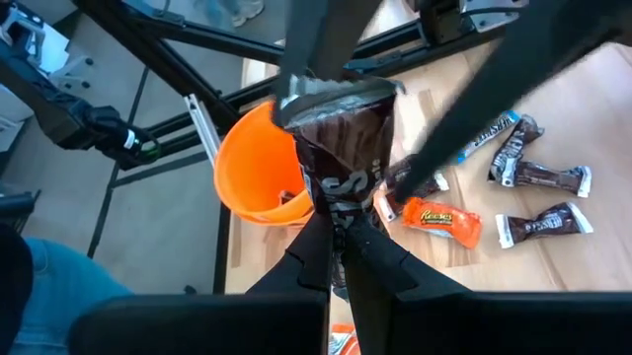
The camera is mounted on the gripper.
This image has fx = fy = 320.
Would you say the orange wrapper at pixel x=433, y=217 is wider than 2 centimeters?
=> Yes.
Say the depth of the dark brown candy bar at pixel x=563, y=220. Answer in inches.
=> Approximately 12 inches.
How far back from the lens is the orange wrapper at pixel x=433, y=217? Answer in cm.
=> Looks like 34 centimeters.
